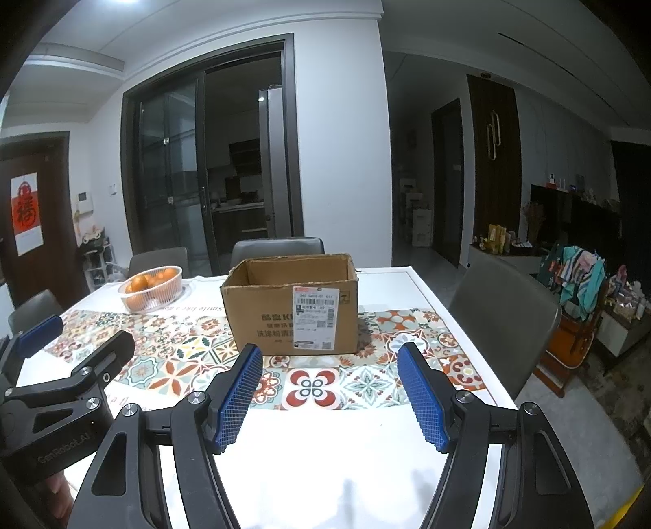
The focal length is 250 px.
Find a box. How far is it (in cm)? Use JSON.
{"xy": [281, 305], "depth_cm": 41.0}
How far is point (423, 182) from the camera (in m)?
3.522
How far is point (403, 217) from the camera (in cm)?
376.8
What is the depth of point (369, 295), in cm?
67.9
